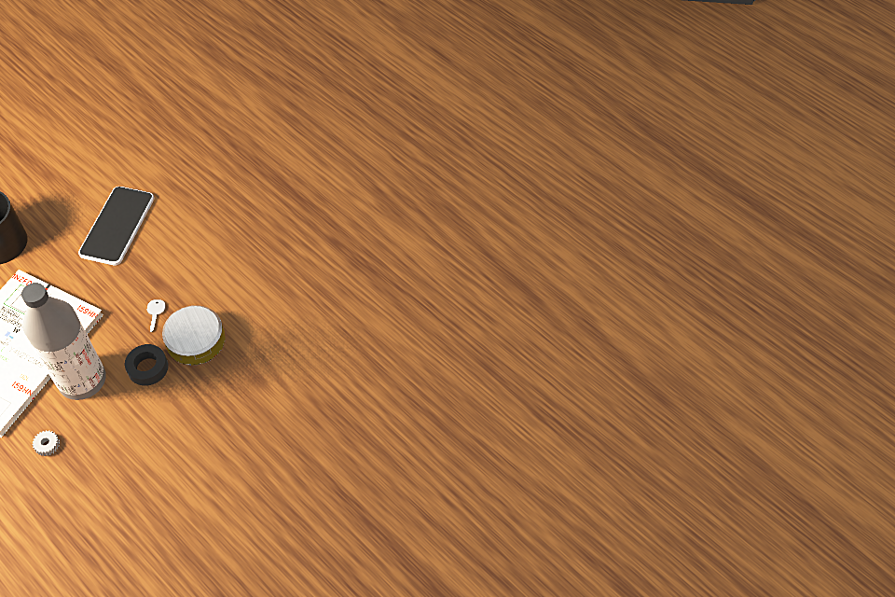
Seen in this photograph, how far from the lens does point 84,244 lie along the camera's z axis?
1.698 meters

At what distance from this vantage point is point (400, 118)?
6.077 ft

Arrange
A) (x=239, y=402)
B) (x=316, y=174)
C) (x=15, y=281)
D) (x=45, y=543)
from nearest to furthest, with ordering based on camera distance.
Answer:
(x=45, y=543)
(x=239, y=402)
(x=15, y=281)
(x=316, y=174)

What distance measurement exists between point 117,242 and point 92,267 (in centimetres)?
5.3

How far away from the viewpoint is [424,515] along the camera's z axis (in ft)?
4.795

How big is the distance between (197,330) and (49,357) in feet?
0.681

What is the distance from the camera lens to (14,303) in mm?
1633

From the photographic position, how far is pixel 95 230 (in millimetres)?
1713

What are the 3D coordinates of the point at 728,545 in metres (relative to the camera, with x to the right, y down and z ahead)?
(0.364, 0.320, 1.438)

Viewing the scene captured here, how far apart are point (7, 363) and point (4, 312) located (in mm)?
90

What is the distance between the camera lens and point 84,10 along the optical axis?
2.000 meters

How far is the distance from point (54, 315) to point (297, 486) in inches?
15.18

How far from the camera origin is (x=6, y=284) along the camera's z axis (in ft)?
5.417

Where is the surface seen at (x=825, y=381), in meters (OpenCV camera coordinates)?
(0.536, 0.118, 1.572)

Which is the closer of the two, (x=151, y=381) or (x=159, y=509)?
(x=159, y=509)

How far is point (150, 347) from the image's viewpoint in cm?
158.4

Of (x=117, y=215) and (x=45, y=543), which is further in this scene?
(x=117, y=215)

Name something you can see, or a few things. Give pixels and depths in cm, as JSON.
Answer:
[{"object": "can", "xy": [193, 335], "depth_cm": 157.6}]
